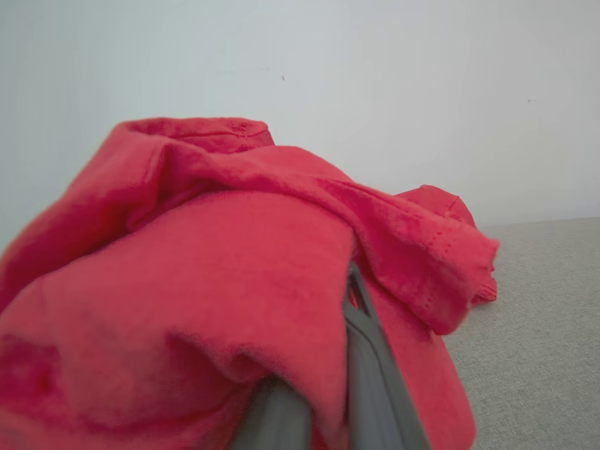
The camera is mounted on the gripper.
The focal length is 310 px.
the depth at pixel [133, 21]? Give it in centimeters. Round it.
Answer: 58 centimeters.
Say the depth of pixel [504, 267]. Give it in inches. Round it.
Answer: 14 inches.
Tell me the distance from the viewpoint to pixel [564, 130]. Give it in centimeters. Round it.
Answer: 66 centimeters.
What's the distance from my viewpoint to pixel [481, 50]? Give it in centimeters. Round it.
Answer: 60 centimeters.
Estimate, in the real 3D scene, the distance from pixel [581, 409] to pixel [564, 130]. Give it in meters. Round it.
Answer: 0.72 meters.
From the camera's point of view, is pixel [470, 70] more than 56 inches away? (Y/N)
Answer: N.
